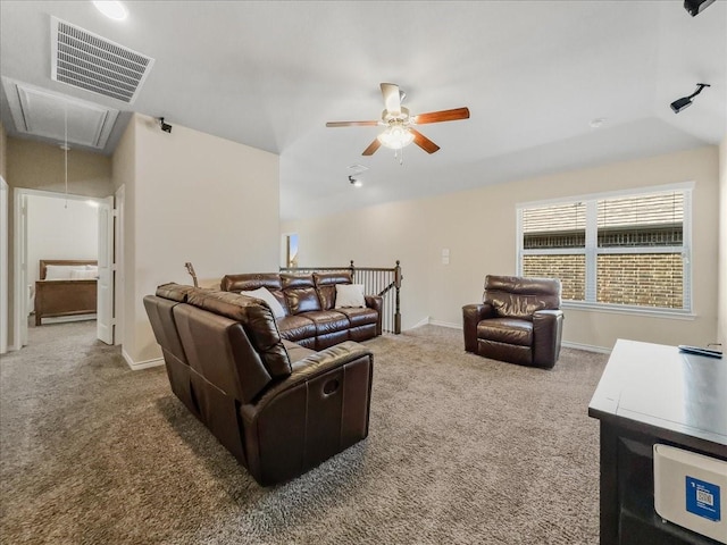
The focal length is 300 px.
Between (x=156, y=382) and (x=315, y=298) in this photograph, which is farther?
(x=315, y=298)

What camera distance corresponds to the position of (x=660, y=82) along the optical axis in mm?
2574

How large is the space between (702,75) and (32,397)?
19.6 ft

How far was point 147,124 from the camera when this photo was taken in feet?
10.8

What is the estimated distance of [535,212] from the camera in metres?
4.71

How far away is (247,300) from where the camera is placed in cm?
150

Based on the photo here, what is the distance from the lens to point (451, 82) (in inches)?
108

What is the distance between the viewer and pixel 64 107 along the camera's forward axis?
314cm

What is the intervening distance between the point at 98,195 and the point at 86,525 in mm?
4634

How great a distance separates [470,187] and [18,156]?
653 cm

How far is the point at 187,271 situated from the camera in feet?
11.8

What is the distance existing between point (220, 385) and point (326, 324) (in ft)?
7.39

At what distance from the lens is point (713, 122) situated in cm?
282

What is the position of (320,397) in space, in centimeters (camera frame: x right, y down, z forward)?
(-23, 68, 162)

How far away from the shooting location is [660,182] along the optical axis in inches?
143

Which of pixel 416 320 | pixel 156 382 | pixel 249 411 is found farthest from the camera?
pixel 416 320

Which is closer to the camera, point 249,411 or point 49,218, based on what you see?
point 249,411

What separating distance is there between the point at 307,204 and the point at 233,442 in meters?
6.48

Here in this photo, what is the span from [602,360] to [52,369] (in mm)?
6270

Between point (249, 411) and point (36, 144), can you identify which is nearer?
point (249, 411)

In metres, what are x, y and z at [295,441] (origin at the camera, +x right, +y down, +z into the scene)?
(-0.35, 0.87, 1.54)

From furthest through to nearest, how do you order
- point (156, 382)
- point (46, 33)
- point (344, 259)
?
1. point (344, 259)
2. point (156, 382)
3. point (46, 33)

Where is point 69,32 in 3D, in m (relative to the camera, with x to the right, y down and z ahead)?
(-2.13, -1.74, 2.17)
